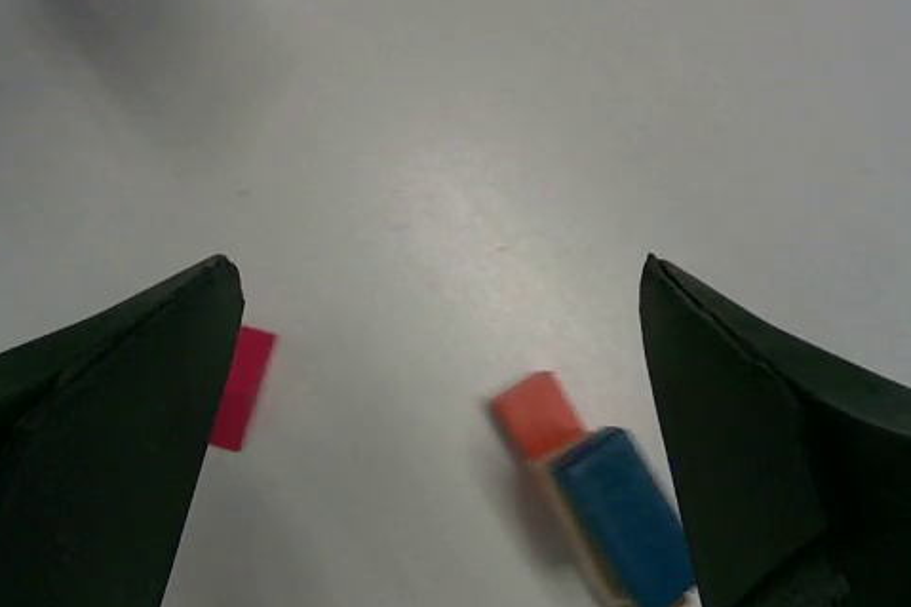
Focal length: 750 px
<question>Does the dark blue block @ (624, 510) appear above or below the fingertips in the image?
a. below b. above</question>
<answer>a</answer>
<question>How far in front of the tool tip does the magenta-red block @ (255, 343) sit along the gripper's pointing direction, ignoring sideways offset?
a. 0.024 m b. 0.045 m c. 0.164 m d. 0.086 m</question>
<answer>d</answer>
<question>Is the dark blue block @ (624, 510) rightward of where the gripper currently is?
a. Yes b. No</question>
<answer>a</answer>
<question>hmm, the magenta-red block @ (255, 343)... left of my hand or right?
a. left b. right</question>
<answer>a</answer>
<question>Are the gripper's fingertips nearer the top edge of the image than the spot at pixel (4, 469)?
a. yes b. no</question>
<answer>a</answer>
